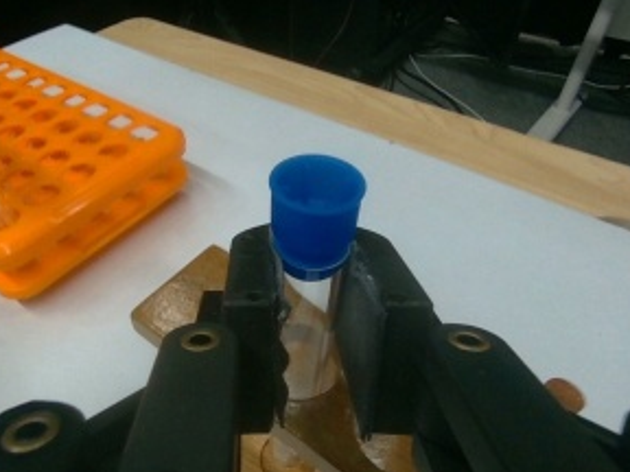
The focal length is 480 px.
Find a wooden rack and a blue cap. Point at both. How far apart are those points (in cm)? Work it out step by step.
Wooden rack: at (173, 298), depth: about 13.6 cm
Blue cap: at (318, 210), depth: about 6.9 cm
Difference across the image: about 3.9 cm
Depth difference = 13.6 - 6.9 = 6.7 cm
Straight-line distance = sqrt(difference across the image^2 + depth difference^2) = sqrt(3.9^2 + 6.7^2) = 7.8 cm
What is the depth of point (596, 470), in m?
0.046
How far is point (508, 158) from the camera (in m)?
0.347
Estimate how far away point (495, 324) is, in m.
0.223
